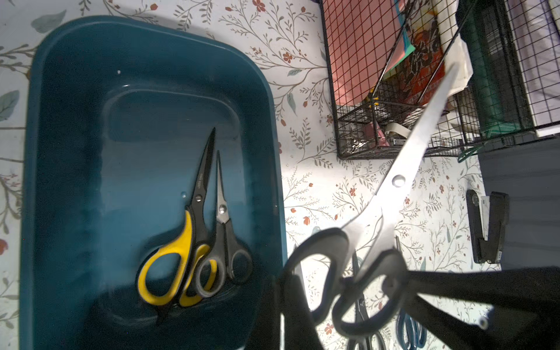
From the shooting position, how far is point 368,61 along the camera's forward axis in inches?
9.96

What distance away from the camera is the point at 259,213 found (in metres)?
0.213

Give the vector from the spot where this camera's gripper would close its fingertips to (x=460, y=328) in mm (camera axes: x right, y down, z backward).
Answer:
(95, 26, -8)

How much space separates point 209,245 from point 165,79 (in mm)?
167

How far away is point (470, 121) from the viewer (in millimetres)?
344

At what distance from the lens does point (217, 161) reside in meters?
0.221

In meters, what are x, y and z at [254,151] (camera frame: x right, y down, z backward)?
(-0.028, -0.024, -0.218)

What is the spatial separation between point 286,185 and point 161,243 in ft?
0.498

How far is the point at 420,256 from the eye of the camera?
365 mm

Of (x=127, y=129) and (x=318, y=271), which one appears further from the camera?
(x=318, y=271)

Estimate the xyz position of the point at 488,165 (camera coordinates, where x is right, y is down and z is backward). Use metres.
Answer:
(0.582, -0.022, -0.545)

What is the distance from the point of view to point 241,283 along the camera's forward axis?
20.7 cm

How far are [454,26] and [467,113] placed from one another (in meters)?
0.167

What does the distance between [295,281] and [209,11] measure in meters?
0.298

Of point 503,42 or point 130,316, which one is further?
point 503,42

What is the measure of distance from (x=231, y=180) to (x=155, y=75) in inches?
4.94

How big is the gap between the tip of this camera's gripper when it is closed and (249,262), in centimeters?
13.0

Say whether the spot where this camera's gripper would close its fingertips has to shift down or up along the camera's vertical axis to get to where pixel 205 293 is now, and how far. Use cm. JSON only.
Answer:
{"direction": "down", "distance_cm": 5.4}

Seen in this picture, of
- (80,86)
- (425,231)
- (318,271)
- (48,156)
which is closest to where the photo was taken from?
(48,156)

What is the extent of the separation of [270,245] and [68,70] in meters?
0.208

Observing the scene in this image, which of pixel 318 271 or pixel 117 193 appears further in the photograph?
pixel 318 271

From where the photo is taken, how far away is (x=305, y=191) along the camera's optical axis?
0.273 metres

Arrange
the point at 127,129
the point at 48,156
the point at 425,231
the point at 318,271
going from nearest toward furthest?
the point at 48,156, the point at 127,129, the point at 318,271, the point at 425,231

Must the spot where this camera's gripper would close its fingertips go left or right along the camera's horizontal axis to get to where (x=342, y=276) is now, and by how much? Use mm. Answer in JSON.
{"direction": "right", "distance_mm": 32}

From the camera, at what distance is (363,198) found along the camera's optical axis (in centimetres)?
32.1

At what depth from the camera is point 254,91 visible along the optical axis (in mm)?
205

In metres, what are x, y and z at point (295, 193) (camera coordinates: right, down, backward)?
(0.021, 0.025, -0.265)
